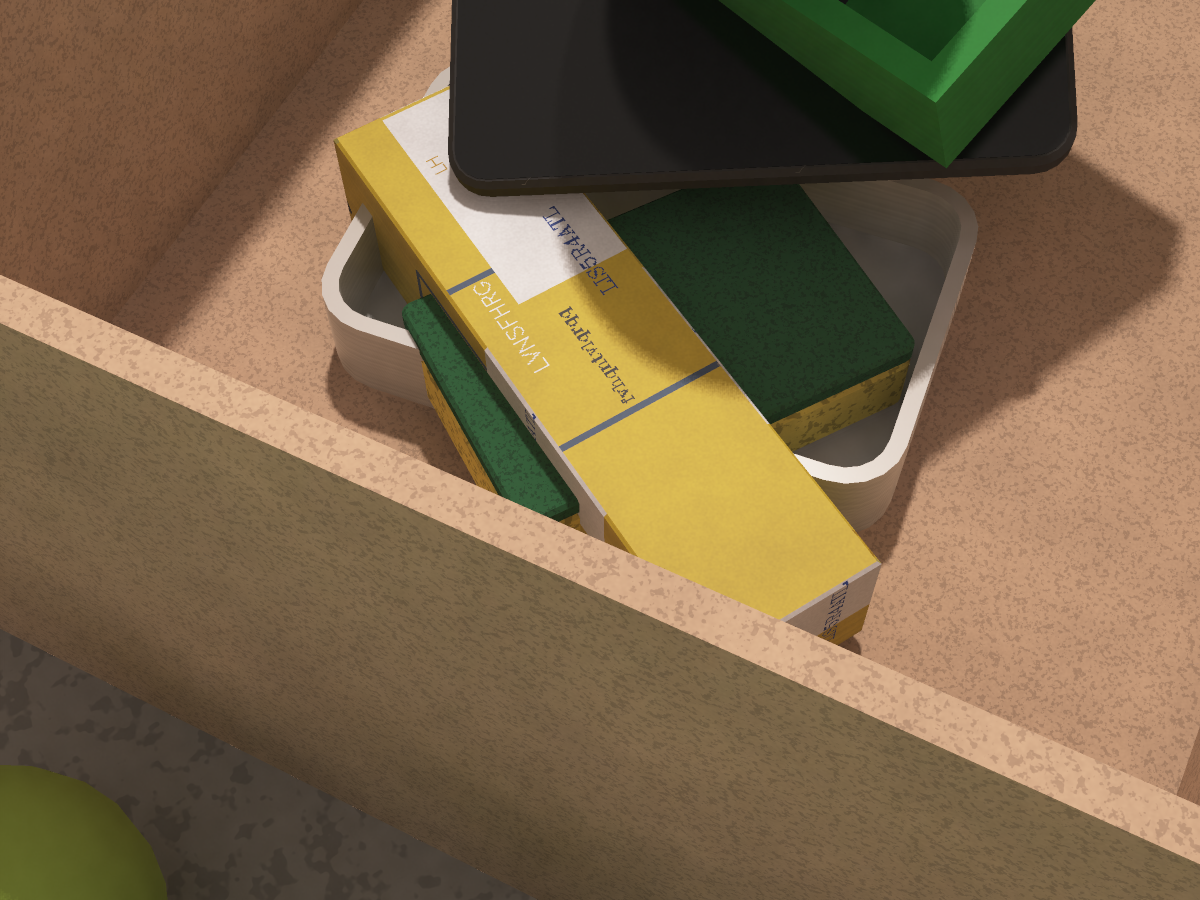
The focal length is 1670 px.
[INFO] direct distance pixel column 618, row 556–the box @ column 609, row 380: 6.6 inches.
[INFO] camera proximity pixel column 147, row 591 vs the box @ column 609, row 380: Pixel column 147, row 591.
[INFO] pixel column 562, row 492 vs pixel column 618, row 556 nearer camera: Pixel column 618, row 556.
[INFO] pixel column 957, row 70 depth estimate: 13.9 inches.
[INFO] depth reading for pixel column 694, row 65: 15.7 inches.
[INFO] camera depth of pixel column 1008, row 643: 15.3 inches.
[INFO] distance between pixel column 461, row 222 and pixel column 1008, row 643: 6.4 inches.
